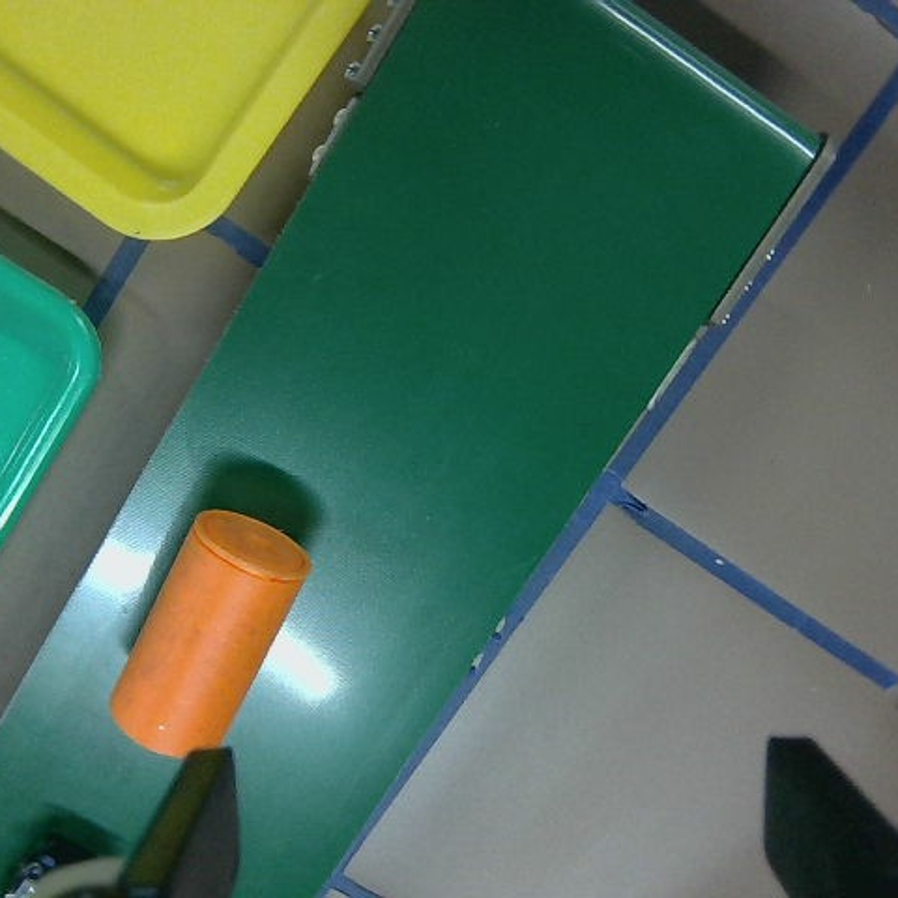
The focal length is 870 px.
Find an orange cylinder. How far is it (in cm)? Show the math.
Location: (236, 575)
Edge pixels: (150, 749), (263, 523)
Apparent span = √((263 - 150)² + (749 - 523)²) = 253 px
Actual span ≈ 9.2 cm
Distance from the camera = focal length · actual span / apparent span = 870 · 9.2 / 253 = 31.6 cm
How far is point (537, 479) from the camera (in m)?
0.331
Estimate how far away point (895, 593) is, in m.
0.423
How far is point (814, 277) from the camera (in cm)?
39.0
